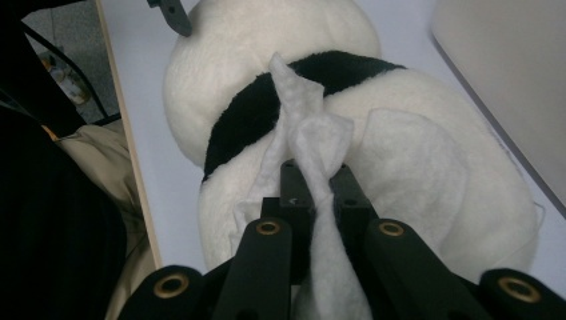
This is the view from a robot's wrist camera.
Distance (the white wipe located at x=310, y=143, point x=447, y=34): 8.6 inches
lens-to-white wipe located at x=310, y=143 distance: 3.8 inches
point x=170, y=167 depth from viewpoint: 9.5 inches
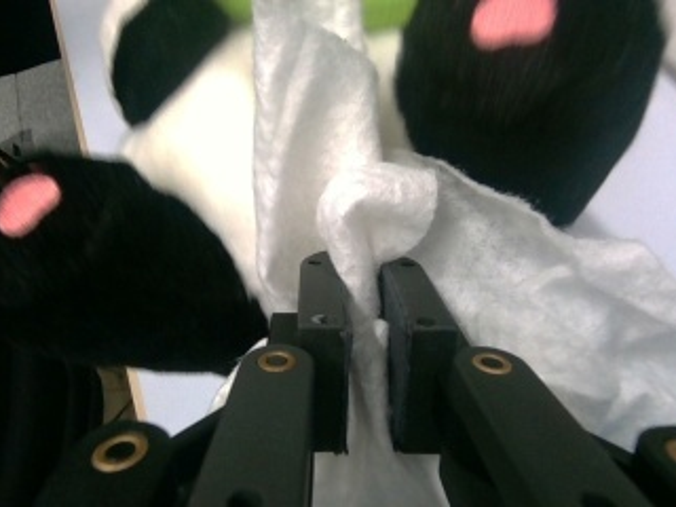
Distance (point x=368, y=438, point x=47, y=210): 3.0 inches
lens-to-point x=47, y=210 distance: 3.4 inches
point x=432, y=446 depth from viewpoint: 3.1 inches
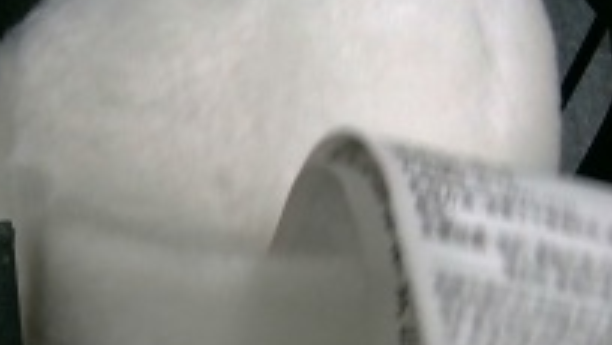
Distance (the sewn-in care label located at x=502, y=307, point x=457, y=175): 0.6 inches
lens-to-point x=550, y=238 distance: 2.8 inches
the sewn-in care label located at x=502, y=307 depth from viewpoint: 2.7 inches
